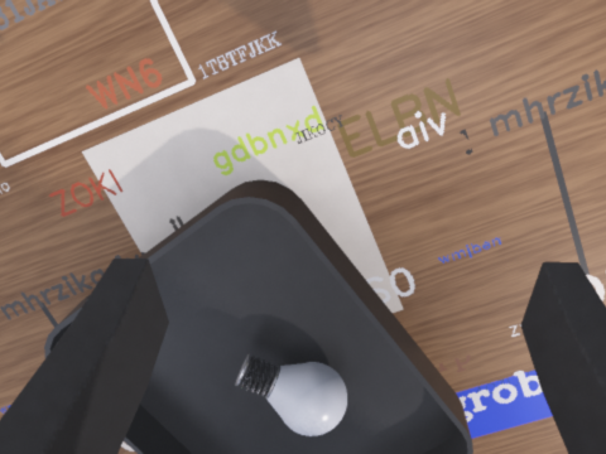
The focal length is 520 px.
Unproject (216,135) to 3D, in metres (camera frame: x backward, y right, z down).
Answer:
(-0.195, -0.032, -0.034)

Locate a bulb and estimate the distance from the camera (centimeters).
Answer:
(298, 392), 20.1 centimeters

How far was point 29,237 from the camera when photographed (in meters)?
0.219

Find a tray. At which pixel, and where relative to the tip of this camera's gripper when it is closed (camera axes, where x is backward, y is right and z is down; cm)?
[279,320], offset (-8.9, -2.0, 2.2)

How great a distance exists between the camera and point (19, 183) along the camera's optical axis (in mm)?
210

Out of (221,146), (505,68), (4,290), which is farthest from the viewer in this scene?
(4,290)

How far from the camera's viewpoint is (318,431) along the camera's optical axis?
0.202m

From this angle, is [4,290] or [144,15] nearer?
[144,15]

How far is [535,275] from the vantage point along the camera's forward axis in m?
0.201

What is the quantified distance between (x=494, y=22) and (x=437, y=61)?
2.2 centimetres

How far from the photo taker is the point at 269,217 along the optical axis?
20.1 cm

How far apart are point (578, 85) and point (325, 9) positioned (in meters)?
0.091

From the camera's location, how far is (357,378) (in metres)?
0.224

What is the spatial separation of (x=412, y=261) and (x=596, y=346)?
0.108m

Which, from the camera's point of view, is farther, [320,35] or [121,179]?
[121,179]

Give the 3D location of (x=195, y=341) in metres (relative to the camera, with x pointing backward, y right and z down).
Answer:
(-0.225, -0.046, 0.049)

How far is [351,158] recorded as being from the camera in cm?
19.2

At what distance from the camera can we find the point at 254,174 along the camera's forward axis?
0.199 m

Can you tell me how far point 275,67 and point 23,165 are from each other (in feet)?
0.347
